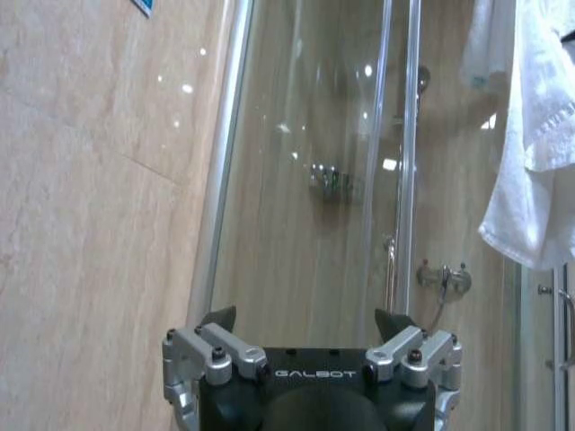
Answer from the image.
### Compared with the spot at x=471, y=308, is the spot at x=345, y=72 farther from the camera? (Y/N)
N

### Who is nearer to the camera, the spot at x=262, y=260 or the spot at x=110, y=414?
spot at x=110, y=414

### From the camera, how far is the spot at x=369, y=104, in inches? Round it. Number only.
25

